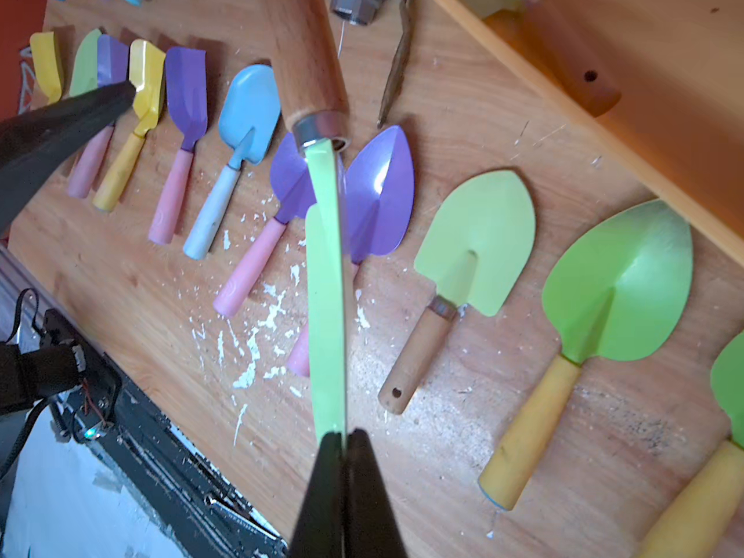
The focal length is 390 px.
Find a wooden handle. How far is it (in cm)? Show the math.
Pixel: (525, 441)
Endpoints: (492, 500), (570, 361)
Span in pixels = √((570 − 492)² + (500 − 361)²) = 159 px
Physical span ≈ 9.9 cm
Depth = focal length × physical span ÷ span in pixels = 390 × 9.9 ÷ 159 = 24.3 cm
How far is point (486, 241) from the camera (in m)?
0.290
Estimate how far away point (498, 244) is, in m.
0.286
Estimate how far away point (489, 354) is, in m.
0.294
